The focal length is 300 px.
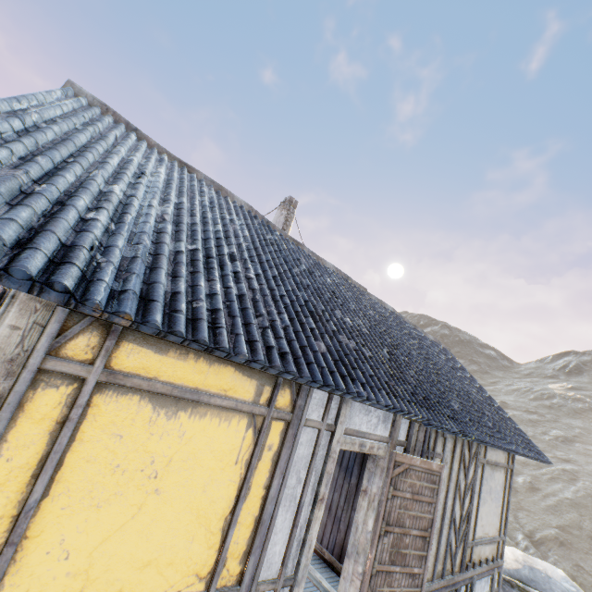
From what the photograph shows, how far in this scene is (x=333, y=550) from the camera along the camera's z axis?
17.6 ft

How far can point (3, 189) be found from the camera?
199 cm

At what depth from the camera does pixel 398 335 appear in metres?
7.25

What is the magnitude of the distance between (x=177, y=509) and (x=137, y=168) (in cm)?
410

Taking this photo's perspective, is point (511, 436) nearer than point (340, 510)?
No

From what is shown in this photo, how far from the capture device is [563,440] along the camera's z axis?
1882 inches

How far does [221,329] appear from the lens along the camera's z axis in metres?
2.47

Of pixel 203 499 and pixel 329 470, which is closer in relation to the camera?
pixel 203 499

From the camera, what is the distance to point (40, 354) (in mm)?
2121

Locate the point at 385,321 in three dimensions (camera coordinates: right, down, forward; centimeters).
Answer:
(225, 64, 746)

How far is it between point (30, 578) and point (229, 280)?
272 cm

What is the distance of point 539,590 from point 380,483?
31.2 feet

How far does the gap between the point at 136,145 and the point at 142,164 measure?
0.71 m

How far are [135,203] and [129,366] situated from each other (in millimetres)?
1717

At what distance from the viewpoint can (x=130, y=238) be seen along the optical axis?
8.82 ft

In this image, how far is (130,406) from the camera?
8.22ft

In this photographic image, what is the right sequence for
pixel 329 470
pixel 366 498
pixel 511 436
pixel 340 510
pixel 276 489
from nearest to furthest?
pixel 276 489 → pixel 329 470 → pixel 366 498 → pixel 340 510 → pixel 511 436

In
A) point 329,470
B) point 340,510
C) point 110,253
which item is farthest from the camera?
point 340,510

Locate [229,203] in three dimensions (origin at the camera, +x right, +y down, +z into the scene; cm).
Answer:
(-128, -179, 574)

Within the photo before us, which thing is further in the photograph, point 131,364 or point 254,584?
point 254,584

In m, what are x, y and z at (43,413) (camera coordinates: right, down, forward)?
(-1.84, 0.86, 2.16)

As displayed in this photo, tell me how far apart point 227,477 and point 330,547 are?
3.89 meters

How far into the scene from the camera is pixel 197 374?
9.39ft
